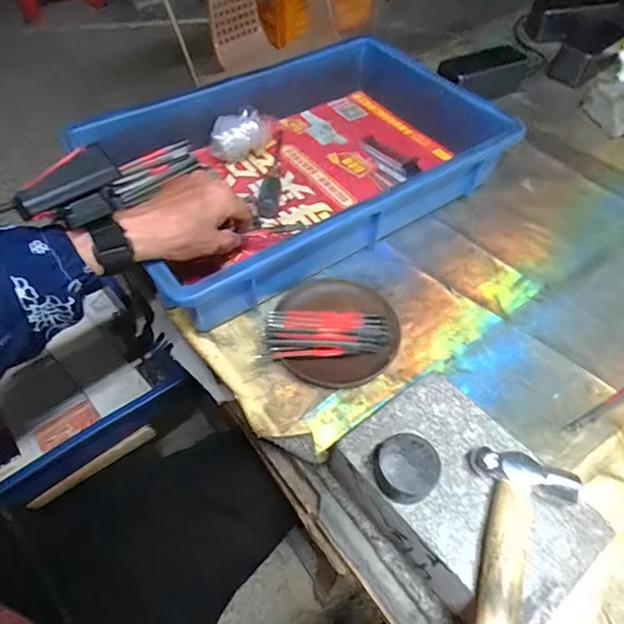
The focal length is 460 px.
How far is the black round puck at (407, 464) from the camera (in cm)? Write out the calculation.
Edge pixels: (407, 432), (407, 504)
Real size ≈ 4.5 cm
Size in the image = 504 − 432 = 72 px
Depth = focal length × real size ÷ size in the image = 460 × 4.5 ÷ 72 = 28.8 cm
